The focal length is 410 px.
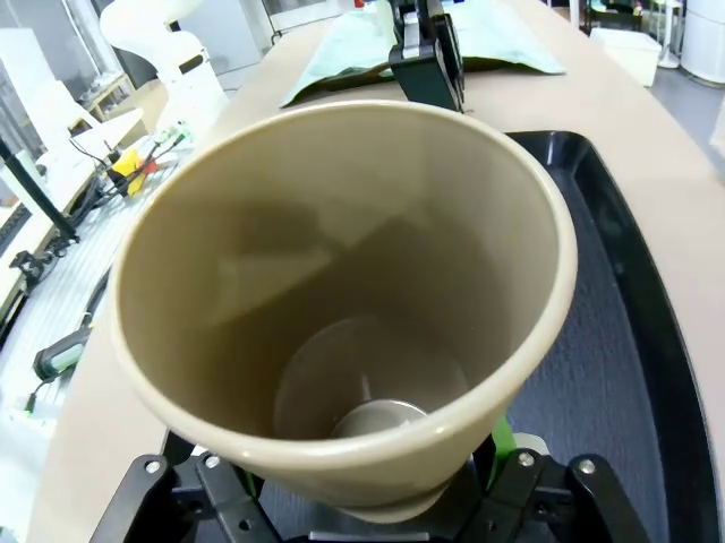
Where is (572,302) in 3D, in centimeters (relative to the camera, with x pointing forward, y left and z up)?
(23.0, -12.6, -1.3)

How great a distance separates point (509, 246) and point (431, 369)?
7.6 cm

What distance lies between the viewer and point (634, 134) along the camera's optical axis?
12.86 inches

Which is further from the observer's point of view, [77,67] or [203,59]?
[77,67]

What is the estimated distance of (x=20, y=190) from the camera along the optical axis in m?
0.687

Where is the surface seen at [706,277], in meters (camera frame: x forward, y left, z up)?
(0.214, -0.234, 0.003)

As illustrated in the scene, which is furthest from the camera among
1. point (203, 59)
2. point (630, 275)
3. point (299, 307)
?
point (203, 59)

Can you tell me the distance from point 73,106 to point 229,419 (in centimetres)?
117.4

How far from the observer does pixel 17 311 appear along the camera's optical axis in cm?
66.5

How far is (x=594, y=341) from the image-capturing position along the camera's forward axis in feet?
0.692

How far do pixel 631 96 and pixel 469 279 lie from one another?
43.2 centimetres

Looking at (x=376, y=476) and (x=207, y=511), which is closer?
(x=376, y=476)

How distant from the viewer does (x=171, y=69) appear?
0.703 meters

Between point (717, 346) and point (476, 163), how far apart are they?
8.59 inches

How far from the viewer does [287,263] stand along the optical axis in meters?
0.130

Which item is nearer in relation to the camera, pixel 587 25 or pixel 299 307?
pixel 299 307

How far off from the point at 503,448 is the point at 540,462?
1.2 cm

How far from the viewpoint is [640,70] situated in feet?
6.207

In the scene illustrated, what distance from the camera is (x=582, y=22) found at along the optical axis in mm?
2182

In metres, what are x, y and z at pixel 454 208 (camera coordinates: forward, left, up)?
(0.112, -0.024, 0.020)

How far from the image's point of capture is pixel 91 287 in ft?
2.015

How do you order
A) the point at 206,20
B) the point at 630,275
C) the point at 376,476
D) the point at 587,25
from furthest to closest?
the point at 206,20 > the point at 587,25 > the point at 630,275 > the point at 376,476

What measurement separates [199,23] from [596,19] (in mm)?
3396
